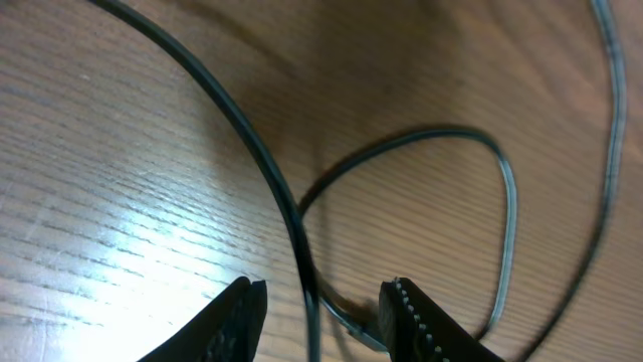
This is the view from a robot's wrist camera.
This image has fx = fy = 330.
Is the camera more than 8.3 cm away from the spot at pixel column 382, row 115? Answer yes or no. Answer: Yes.
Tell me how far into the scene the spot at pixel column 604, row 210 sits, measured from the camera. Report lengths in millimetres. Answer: ~203 mm.
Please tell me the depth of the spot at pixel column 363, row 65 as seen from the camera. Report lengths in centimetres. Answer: ~14.0 cm.
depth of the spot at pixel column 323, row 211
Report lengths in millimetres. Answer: ~151 mm.
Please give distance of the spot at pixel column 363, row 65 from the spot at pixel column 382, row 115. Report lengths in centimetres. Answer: ~2.3 cm.
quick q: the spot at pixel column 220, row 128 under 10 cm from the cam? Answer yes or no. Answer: No.
